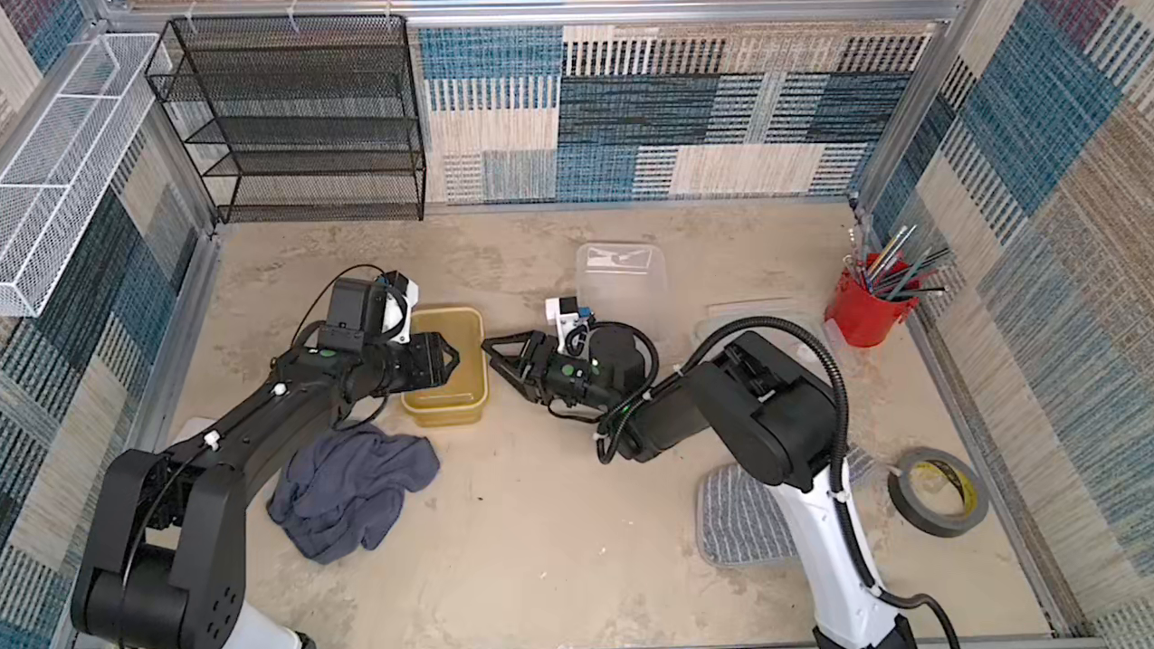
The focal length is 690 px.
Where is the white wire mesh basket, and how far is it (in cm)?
(22, 232), 73.9 cm
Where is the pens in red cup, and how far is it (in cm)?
(895, 268), 100.1 cm
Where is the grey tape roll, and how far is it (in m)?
(902, 499), 0.869 m
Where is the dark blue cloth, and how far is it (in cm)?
(341, 484), 86.5 cm
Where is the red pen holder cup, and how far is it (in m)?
(863, 318), 1.011 m
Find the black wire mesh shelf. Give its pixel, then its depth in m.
(282, 117), 1.114 m
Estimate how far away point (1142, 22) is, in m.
0.707
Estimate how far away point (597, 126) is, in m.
1.147
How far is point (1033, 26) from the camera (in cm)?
86.1
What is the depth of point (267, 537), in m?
0.866
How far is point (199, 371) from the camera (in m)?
1.033
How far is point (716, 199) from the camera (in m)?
1.270
